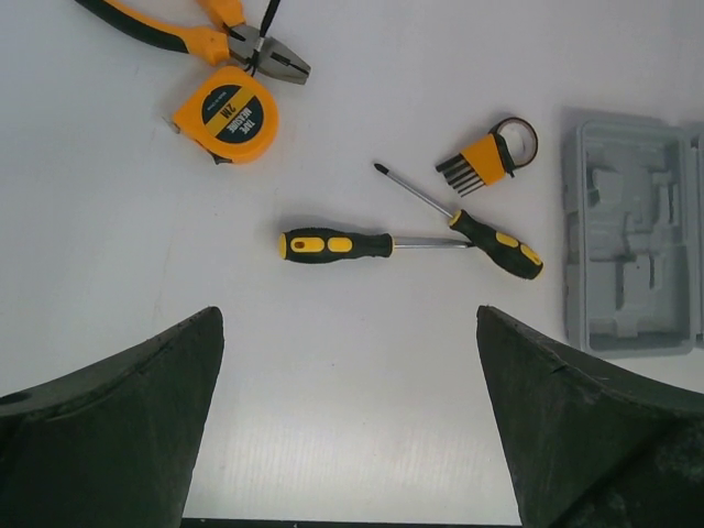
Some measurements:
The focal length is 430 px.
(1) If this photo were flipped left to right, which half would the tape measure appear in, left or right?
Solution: Right
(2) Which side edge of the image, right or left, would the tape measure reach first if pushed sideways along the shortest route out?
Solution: Left
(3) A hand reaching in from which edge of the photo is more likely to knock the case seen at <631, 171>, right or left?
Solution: Right
